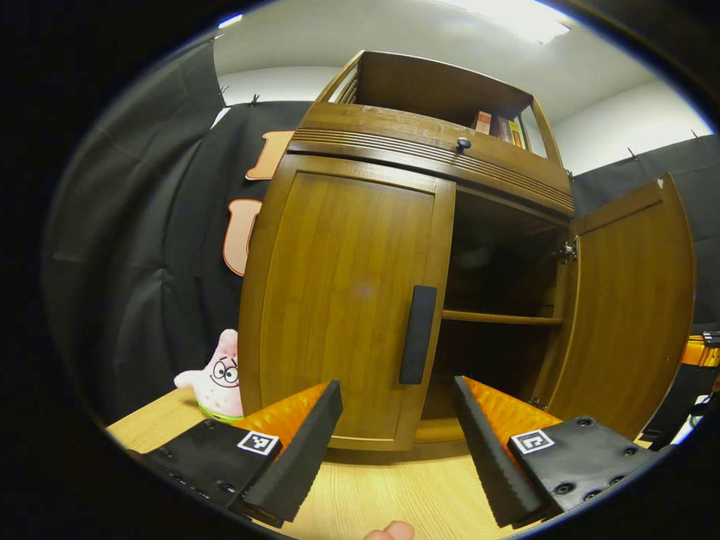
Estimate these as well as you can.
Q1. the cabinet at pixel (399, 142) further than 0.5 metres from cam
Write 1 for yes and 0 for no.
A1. 0

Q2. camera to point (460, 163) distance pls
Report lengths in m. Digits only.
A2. 0.335

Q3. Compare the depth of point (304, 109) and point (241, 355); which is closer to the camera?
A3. point (241, 355)

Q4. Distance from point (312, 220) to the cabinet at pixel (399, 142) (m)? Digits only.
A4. 0.201

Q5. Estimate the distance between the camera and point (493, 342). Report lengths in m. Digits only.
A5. 0.580

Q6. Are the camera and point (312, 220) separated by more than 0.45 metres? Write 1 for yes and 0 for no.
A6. 0

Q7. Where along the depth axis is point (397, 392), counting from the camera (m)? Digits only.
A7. 0.306

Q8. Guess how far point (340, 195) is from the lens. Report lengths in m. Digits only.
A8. 0.325

